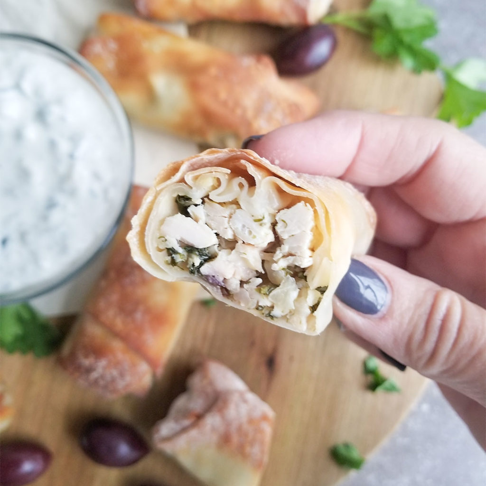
> Depth estimate for the chopped chicken piece at (188, 231), please. Report lengths in cm. Reply in plain English.
Along the camera's viewing axis, the chopped chicken piece at (188, 231) is 16.4 centimeters out.
> Depth estimate for the halved egg roll at (254, 234), please. Report lengths in cm. Reply in plain English.
Along the camera's viewing axis, the halved egg roll at (254, 234) is 16.3 centimeters out.
> Depth estimate for the kalamata olive at (113, 443), please. Report lengths in cm. Reply in plain English.
Along the camera's viewing axis, the kalamata olive at (113, 443) is 23.5 centimeters out.
> Depth estimate for the surface at (235, 234), please. Report lengths in cm. Reply in plain English.
Along the camera's viewing axis, the surface at (235, 234) is 16.4 centimeters out.
> Depth estimate for the surface at (348, 356), please. Report lengths in cm. Reply in plain English.
Along the camera's viewing axis, the surface at (348, 356) is 24.6 centimeters out.
> Depth estimate for the surface at (14, 143), please. Report lengths in cm. Reply in plain English.
Along the camera's viewing axis, the surface at (14, 143) is 21.4 centimeters out.
> What's the 3D distance the chopped chicken piece at (188, 231) to the kalamata olive at (113, 443)? Report lengths in cm. Reply in plain English.
The estimated distance from the kalamata olive at (113, 443) to the chopped chicken piece at (188, 231) is 10.1 centimeters.
